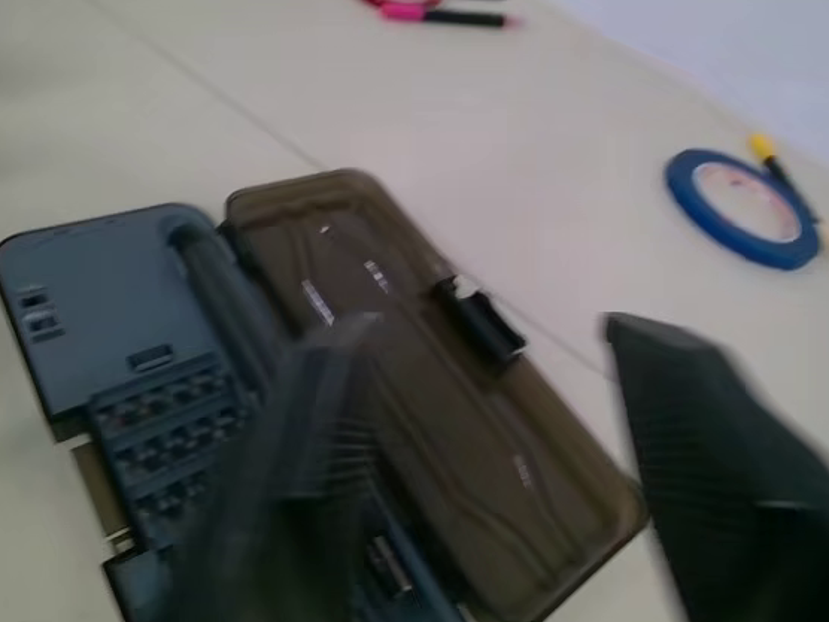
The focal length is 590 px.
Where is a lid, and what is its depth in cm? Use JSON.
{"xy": [522, 498], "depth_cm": 21.7}
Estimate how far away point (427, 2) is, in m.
0.497
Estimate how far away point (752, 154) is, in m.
0.500
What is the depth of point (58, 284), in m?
0.206
